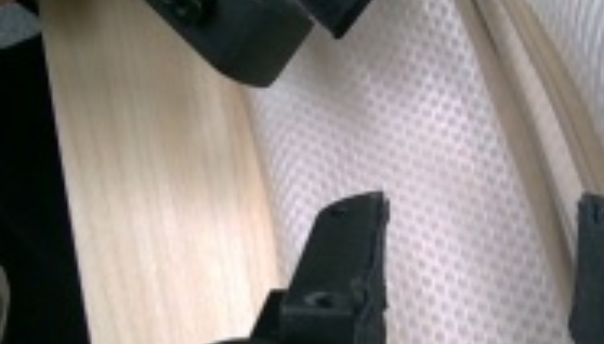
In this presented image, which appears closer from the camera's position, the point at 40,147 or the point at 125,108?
the point at 125,108

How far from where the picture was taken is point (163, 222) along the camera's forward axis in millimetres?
223

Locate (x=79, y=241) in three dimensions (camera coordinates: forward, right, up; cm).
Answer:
(23.0, -6.7, -2.2)

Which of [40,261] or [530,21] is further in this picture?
[40,261]

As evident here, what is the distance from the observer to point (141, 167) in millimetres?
235

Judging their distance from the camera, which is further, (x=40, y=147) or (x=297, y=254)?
(x=40, y=147)

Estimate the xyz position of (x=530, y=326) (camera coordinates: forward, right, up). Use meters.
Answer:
(0.174, 0.059, -0.040)

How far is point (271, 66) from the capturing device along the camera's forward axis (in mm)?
164

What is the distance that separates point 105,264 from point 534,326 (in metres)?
0.128

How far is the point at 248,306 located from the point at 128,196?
0.057 metres

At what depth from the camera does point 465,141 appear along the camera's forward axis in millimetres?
200

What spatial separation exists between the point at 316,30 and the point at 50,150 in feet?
0.655

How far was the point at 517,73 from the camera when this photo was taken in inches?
7.88

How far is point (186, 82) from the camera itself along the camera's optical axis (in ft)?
0.797

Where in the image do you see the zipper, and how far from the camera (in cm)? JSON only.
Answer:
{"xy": [527, 82], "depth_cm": 19.8}

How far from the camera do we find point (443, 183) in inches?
7.82

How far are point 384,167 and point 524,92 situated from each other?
1.81 inches

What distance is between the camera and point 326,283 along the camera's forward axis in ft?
0.260
